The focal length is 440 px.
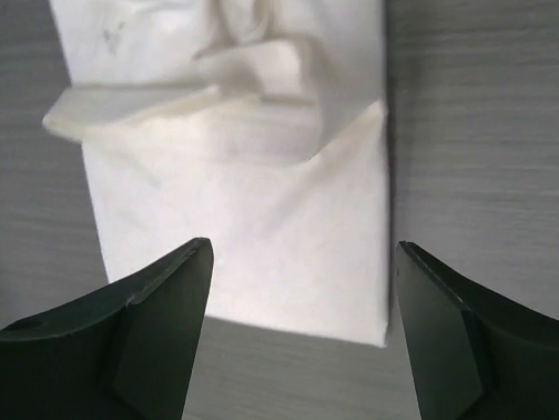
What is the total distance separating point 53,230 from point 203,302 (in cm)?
32.3

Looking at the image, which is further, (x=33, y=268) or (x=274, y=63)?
(x=33, y=268)

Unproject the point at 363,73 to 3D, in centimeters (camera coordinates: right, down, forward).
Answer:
(4.6, -7.4, 23.3)

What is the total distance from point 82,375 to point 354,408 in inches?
12.29

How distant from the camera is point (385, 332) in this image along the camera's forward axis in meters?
0.297

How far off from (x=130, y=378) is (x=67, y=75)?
11.90 inches

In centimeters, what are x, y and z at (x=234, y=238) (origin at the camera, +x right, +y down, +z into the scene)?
(-3.2, 2.0, 31.6)

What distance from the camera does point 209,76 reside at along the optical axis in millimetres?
276

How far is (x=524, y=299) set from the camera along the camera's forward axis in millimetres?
247

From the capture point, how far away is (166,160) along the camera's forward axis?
1.024ft

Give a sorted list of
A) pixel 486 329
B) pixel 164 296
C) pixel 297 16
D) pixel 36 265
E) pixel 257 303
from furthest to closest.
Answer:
pixel 36 265, pixel 257 303, pixel 297 16, pixel 164 296, pixel 486 329

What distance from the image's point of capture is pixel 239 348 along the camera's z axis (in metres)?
0.367

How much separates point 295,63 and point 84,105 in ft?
0.563

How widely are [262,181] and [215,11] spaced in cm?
10.6

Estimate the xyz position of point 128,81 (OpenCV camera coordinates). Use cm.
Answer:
(-10.4, -8.9, 30.3)

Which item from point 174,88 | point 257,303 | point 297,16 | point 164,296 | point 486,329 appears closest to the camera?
point 486,329

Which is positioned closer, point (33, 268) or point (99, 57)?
point (99, 57)

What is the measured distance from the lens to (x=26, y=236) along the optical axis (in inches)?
16.93

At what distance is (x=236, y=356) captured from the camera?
37.2cm

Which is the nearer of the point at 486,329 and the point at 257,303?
the point at 486,329

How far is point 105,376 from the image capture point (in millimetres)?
77

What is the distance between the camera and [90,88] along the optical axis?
0.320 metres

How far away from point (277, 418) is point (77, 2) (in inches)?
14.05
